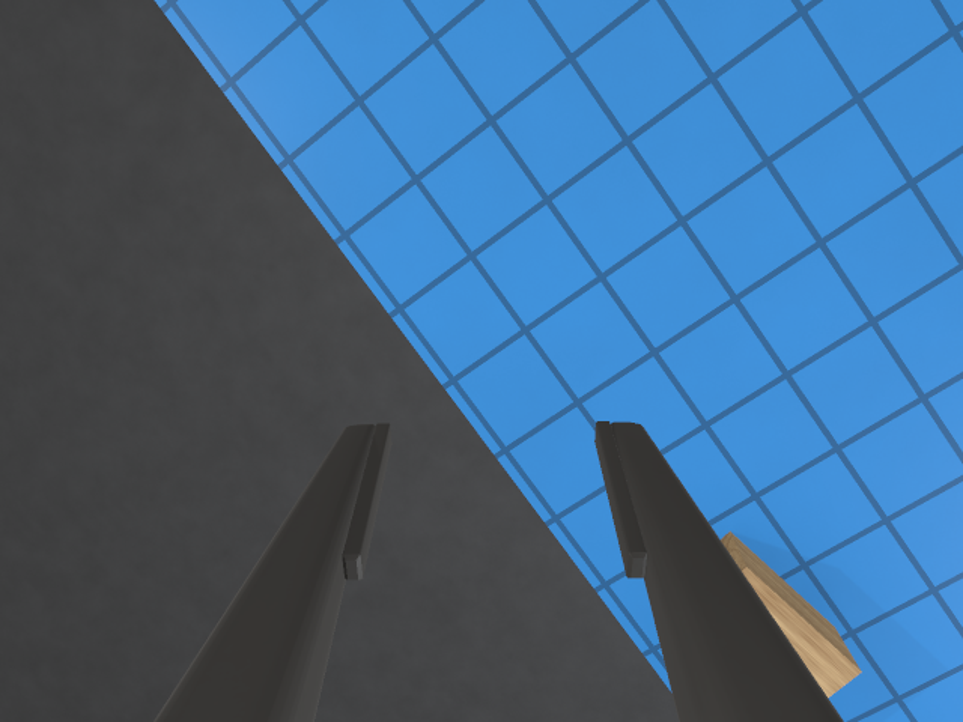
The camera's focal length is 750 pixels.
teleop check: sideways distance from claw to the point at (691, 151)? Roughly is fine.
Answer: Right 67mm.
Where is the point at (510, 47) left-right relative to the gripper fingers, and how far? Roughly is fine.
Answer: Right 7mm.
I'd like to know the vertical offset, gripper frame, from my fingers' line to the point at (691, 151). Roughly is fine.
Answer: Up 18mm.
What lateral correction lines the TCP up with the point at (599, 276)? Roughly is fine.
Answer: Right 38mm.
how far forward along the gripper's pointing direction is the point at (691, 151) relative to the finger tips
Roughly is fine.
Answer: Around 149mm.
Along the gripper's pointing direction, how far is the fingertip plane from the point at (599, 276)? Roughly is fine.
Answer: Around 142mm.
